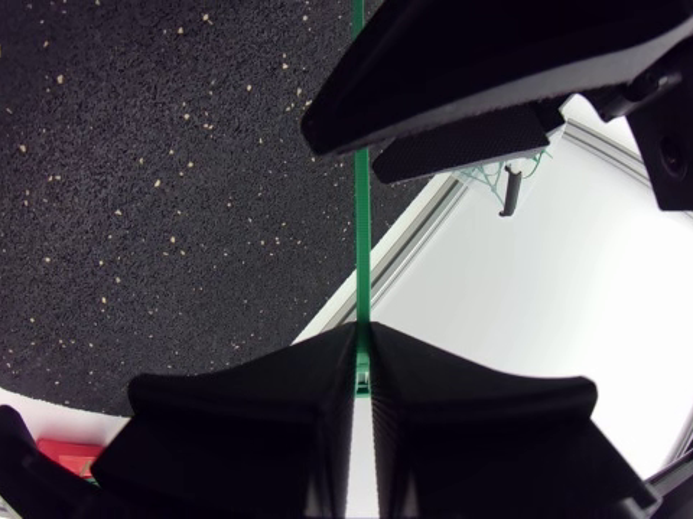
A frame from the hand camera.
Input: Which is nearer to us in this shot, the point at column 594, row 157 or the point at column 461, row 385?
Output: the point at column 461, row 385
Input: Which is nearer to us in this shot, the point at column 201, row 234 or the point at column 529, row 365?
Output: the point at column 201, row 234
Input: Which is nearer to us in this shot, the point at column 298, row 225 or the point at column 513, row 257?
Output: the point at column 298, row 225
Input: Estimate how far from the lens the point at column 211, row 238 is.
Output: 0.306 meters
